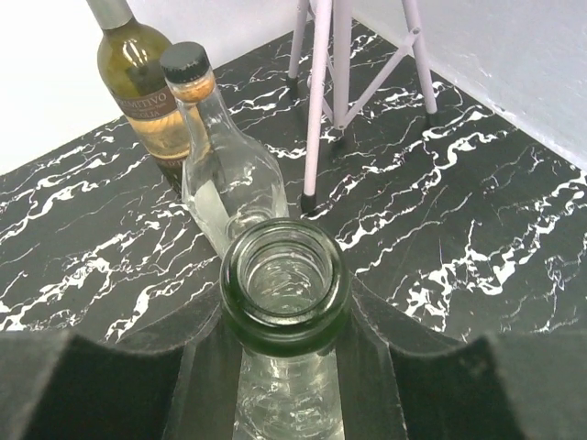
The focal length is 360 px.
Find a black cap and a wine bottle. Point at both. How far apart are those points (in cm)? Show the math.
Black cap: at (184, 61), depth ≈ 20.8 cm
Wine bottle: at (131, 48), depth ≈ 30.6 cm
Offset across the image ≈ 9.5 cm
Depth offset = 30.6 - 20.8 = 9.8 cm
Straight-line distance = √(offset across the image² + depth offset²) = √(9.5² + 9.8²) = 13.6 cm
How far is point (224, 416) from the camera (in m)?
0.088
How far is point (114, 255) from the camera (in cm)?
44.2
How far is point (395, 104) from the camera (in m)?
0.527
